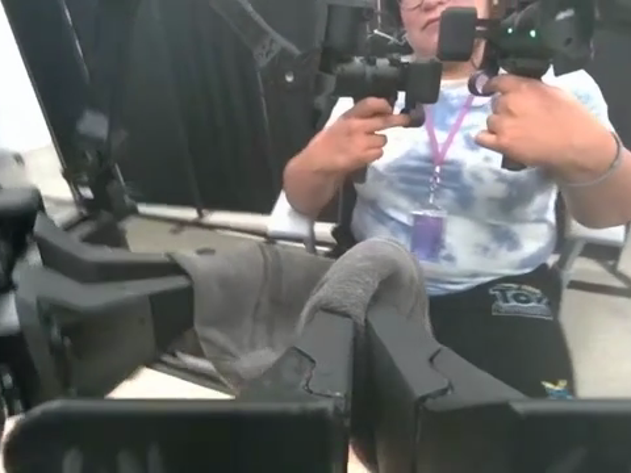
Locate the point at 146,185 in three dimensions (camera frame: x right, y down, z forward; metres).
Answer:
(-1.025, -0.307, 2.585)

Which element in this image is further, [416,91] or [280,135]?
[280,135]

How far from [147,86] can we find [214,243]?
879mm

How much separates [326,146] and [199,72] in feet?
5.388

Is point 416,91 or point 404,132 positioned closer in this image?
point 416,91

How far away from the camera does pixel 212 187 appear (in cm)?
238.2

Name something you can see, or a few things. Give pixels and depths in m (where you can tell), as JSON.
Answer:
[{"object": "grey cloth", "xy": [356, 279]}, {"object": "person", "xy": [472, 171], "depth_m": 0.720}]

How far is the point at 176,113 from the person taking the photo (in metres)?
2.195

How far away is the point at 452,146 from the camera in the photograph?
2.409 feet

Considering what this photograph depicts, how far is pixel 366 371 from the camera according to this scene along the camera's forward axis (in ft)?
0.292

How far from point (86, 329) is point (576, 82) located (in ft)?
2.223

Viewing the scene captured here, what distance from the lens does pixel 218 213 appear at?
8.139 ft

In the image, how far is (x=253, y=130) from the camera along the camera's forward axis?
2.075 metres

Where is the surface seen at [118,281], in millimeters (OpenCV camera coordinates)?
(-85, 20, 183)

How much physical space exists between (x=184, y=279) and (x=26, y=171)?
12.427ft

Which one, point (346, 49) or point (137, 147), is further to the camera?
point (137, 147)

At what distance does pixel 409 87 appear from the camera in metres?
0.541

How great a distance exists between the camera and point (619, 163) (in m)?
0.486
